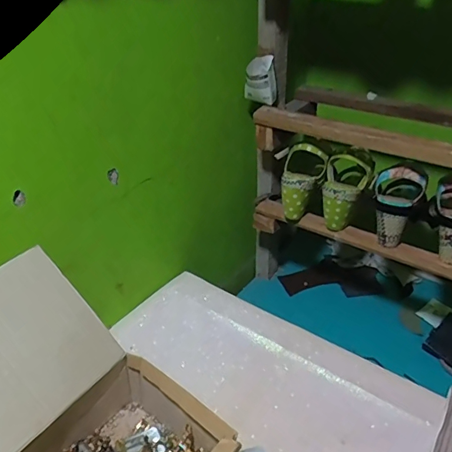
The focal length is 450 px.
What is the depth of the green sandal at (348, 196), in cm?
81.6
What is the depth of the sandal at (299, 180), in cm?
84.1
